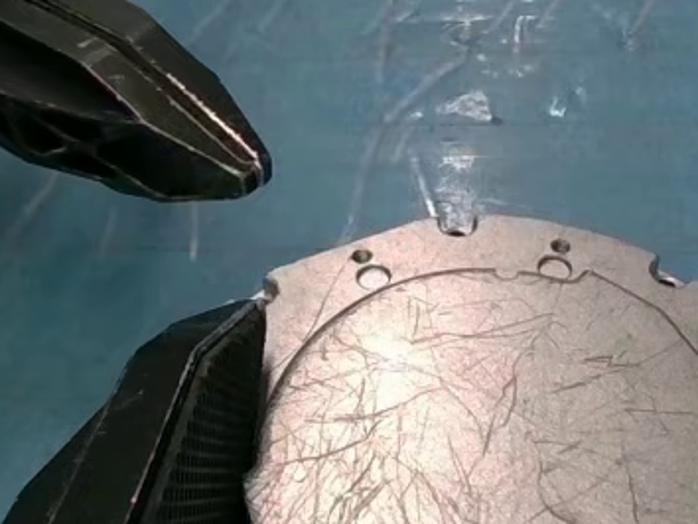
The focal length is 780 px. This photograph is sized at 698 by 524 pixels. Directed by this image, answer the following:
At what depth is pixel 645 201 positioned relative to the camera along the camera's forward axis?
0.183 meters

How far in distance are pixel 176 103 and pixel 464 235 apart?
54 mm

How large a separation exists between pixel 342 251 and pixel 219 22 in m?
0.177

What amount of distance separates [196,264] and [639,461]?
5.35 inches

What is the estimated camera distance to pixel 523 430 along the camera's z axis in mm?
81

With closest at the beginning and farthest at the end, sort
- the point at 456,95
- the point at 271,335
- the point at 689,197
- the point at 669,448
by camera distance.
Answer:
the point at 669,448 → the point at 271,335 → the point at 689,197 → the point at 456,95

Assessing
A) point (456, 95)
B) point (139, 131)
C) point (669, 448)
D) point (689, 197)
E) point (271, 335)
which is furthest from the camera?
point (456, 95)

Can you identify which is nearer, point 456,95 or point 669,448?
point 669,448

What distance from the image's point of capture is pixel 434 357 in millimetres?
89

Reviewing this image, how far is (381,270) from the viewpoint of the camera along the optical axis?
0.104m

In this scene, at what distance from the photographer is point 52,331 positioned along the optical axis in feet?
0.612

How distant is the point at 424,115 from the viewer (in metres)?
0.216

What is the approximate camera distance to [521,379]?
8.6 centimetres

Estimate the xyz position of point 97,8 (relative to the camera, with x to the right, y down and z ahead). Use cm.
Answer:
(-4.3, -4.4, 13.6)

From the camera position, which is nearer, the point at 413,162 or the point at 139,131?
the point at 139,131

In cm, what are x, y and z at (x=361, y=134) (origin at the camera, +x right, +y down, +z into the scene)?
(0.4, -3.5, 21.4)

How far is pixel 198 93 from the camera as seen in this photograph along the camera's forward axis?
129mm

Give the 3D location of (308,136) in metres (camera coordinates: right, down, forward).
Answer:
(-0.011, -0.035, 0.217)

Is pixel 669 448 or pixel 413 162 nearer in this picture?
pixel 669 448

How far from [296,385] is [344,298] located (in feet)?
0.053

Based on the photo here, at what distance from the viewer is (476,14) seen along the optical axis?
0.248 metres

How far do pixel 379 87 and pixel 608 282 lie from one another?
0.143 meters

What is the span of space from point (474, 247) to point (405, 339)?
2.1cm
